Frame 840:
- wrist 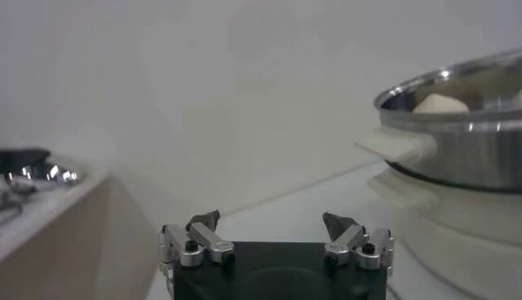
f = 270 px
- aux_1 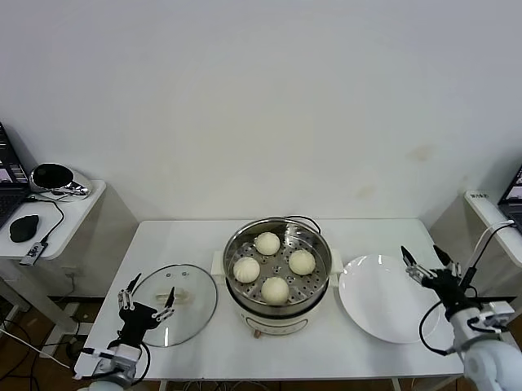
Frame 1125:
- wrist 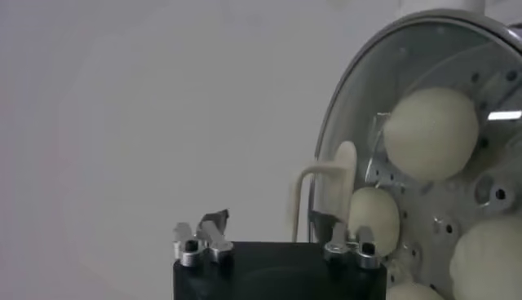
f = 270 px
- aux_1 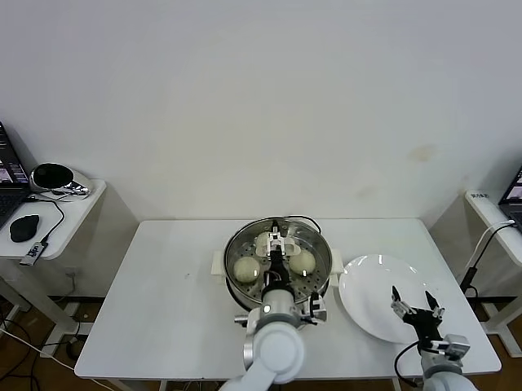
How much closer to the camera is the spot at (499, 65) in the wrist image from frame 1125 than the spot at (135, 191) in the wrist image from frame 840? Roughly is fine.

437 millimeters

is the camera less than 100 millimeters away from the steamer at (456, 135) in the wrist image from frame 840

no

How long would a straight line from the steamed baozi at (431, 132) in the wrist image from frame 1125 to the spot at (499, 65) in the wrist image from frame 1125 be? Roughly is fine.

around 76 millimeters

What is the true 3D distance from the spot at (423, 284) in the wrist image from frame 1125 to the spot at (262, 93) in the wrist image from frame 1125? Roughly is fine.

around 392 millimeters

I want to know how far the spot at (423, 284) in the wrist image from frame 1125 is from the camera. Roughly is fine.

around 258 millimeters

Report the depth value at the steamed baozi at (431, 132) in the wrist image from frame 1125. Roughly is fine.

around 255 millimeters

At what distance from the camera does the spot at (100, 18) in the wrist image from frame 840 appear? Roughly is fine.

around 534 millimeters

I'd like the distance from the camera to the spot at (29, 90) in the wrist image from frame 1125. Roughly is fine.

around 480 millimeters

